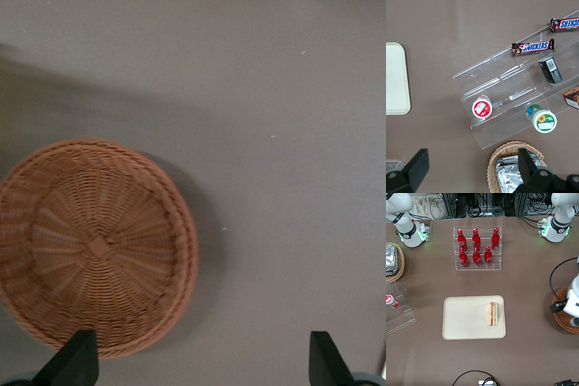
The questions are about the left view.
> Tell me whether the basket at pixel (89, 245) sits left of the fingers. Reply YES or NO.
YES
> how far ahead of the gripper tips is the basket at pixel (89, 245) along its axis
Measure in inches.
13.5 in
